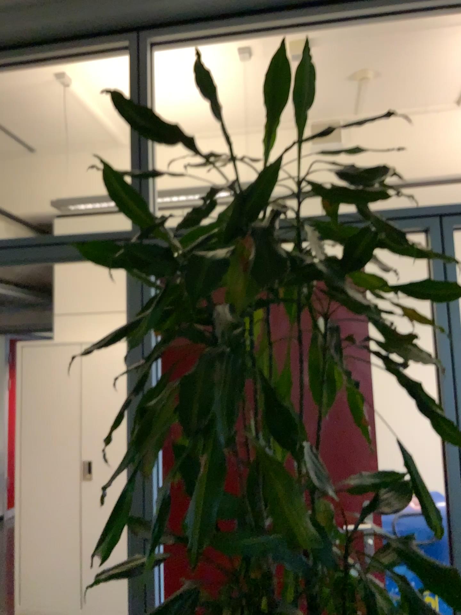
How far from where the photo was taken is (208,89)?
1042 mm

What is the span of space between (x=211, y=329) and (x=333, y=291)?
247mm

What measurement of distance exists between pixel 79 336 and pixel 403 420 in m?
2.46

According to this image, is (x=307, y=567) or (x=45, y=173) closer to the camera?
(x=307, y=567)

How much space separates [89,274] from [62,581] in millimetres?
2318

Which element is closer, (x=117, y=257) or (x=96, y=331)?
(x=117, y=257)

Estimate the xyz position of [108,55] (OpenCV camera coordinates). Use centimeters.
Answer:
(-51, -102, 215)

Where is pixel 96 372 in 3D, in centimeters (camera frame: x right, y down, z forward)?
(-94, 50, 362)

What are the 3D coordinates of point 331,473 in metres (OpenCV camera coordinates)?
(0.41, 0.69, 2.06)

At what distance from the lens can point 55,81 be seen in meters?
3.43

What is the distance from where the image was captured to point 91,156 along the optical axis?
4242mm

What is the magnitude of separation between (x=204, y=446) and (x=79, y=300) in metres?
3.69

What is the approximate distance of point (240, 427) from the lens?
105 cm

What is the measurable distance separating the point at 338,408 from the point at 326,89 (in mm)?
2394

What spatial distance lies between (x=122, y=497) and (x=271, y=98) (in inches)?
34.6

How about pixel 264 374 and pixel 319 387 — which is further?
pixel 319 387

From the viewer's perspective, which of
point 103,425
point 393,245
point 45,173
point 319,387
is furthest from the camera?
point 45,173

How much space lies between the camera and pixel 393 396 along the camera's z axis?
12.4 ft

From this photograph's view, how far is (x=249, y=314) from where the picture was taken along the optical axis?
39.8 inches

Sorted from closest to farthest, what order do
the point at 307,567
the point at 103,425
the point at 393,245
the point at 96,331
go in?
the point at 393,245
the point at 307,567
the point at 103,425
the point at 96,331

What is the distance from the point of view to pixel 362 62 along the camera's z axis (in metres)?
3.33

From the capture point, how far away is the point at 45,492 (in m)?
3.62

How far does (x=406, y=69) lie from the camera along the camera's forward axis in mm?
3400
